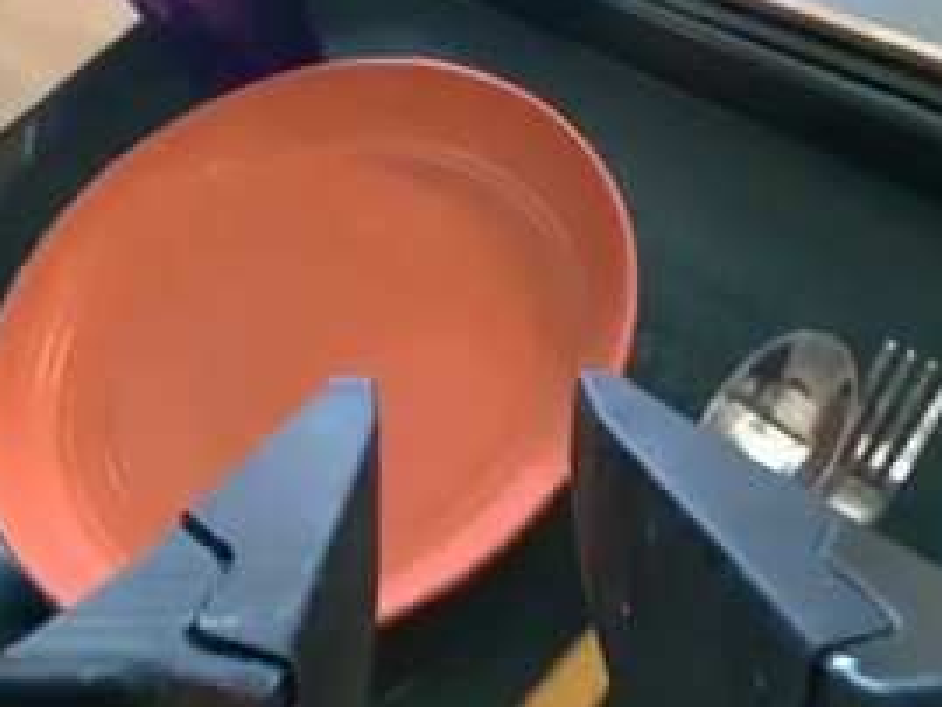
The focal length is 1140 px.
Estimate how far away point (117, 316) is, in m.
0.469
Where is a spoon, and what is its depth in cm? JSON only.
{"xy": [782, 411], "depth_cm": 34.8}
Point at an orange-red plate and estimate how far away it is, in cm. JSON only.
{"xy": [362, 225], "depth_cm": 46.6}
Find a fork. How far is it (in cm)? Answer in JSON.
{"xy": [905, 379], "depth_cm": 36.2}
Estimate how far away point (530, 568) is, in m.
0.361
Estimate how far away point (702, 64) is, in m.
0.458
